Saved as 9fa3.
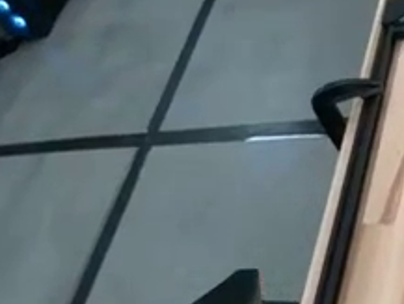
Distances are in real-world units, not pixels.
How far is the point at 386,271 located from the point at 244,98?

1.77 m

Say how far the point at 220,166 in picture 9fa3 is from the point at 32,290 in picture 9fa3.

0.86 m

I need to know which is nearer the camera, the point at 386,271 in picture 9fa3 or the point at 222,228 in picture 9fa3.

the point at 386,271 in picture 9fa3

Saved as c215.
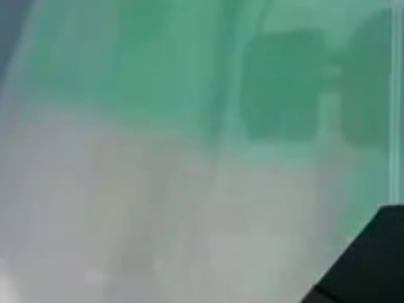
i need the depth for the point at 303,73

0.28 m

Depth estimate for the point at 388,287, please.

0.07 m

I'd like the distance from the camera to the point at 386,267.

0.08 m

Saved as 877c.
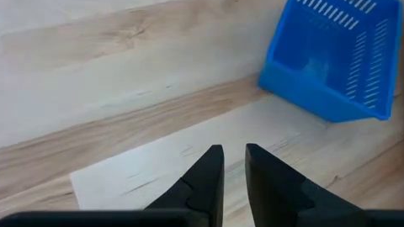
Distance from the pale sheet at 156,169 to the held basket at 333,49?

0.24 m

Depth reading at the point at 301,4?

0.31 m

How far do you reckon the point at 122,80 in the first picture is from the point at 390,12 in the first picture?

2.18 m

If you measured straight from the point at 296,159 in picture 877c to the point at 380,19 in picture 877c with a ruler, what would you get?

0.18 m

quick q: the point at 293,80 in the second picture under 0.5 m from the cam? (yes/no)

yes

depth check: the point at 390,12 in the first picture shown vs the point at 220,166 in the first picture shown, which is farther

the point at 220,166 in the first picture shown

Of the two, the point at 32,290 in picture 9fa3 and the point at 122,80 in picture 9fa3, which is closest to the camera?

the point at 32,290 in picture 9fa3

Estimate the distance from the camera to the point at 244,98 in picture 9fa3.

2.38 m

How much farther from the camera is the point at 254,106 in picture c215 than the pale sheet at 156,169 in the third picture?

0.07 m

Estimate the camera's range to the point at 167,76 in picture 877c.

0.25 m

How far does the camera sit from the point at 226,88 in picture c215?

0.29 m

